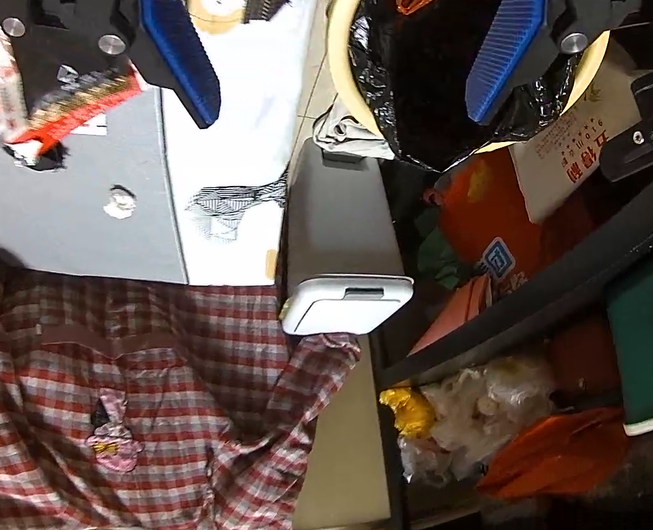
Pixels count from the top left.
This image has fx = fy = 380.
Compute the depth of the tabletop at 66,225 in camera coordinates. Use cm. That's 42.4 cm.
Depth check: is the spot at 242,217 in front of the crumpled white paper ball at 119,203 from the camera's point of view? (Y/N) N
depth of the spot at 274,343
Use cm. 73.2 cm.
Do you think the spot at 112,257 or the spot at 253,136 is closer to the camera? The spot at 253,136.
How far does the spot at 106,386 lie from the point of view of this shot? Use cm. Depth: 57.2 cm.
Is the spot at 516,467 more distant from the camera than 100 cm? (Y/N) N
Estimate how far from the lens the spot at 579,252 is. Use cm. I'd say 31.3 cm.
